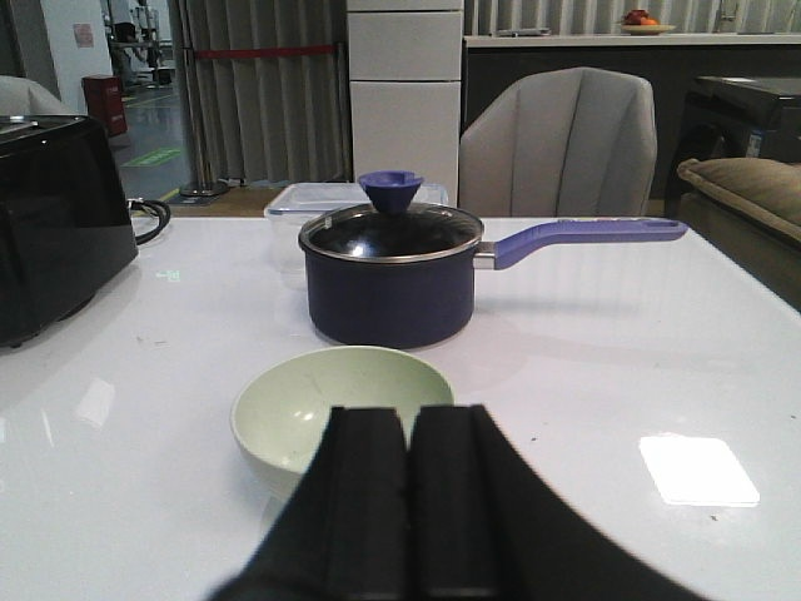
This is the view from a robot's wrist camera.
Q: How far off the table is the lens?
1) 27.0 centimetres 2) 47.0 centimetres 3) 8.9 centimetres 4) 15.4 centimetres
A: 1) 27.0 centimetres
